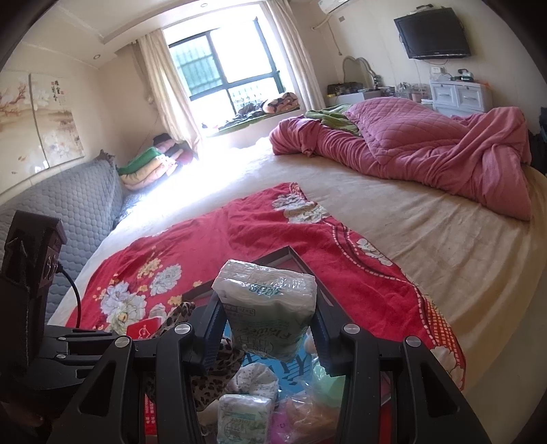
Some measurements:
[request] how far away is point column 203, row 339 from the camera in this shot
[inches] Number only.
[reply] 2.9
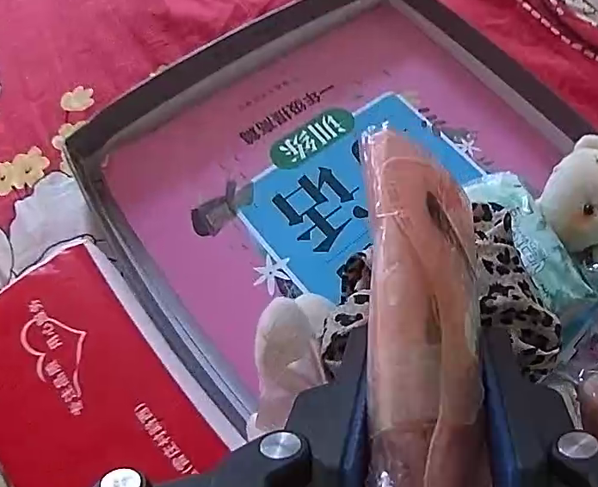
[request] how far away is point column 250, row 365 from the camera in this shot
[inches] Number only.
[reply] 9.1
